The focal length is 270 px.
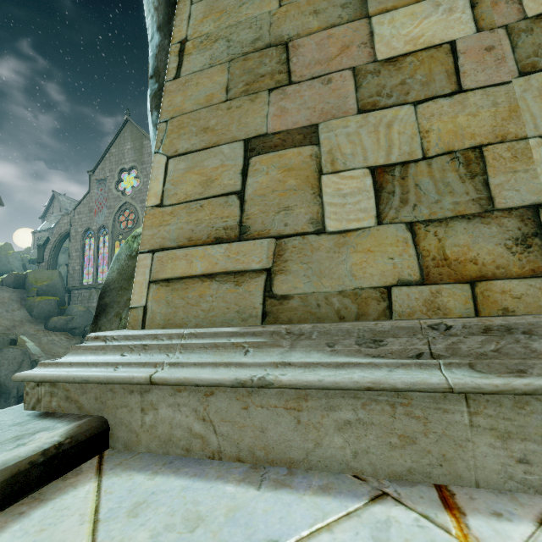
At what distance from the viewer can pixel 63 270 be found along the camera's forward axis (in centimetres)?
4838

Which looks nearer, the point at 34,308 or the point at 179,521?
the point at 179,521

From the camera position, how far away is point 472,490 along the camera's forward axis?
0.82 meters

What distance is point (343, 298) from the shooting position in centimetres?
132

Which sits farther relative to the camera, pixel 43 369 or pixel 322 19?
pixel 322 19

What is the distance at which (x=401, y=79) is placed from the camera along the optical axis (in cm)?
147

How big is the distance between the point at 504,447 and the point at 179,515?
989 mm

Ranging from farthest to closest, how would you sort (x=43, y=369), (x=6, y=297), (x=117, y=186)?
(x=117, y=186)
(x=6, y=297)
(x=43, y=369)

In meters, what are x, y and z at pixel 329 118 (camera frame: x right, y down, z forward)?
(0.33, -0.87, 1.55)

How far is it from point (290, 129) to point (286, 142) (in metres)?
0.08

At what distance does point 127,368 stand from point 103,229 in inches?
1461

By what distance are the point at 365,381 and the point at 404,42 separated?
180 centimetres

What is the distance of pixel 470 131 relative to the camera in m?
1.31

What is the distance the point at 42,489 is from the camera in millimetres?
940

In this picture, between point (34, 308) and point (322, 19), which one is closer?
point (322, 19)

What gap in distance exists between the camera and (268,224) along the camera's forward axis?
4.98 feet

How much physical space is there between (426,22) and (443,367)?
5.96ft

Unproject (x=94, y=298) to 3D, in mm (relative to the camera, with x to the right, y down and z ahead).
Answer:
(-19985, 3115, 30672)

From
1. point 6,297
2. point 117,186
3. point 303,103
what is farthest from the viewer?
point 117,186

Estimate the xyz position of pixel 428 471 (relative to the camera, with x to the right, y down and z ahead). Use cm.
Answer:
(50, 64, 87)

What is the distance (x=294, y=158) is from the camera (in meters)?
1.56

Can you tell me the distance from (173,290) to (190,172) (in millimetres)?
774

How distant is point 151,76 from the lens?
94.3 inches
